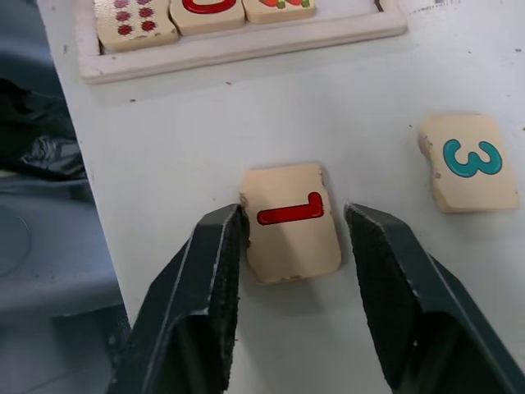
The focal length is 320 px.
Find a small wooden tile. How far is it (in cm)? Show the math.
Position in the image: (472, 174)
Edges: (453, 115), (481, 210)
Apparent span = sqrt((481 - 453)^2 + (210 - 115)^2) = 99 px
True span: about 3.6 cm
Distance = focal length * true span / apparent span = 320 * 3.6 / 99 = 11.6 cm
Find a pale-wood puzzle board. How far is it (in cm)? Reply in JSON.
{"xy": [329, 28], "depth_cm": 12.6}
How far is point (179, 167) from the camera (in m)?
0.107
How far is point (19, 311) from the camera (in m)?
0.220
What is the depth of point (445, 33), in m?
0.132
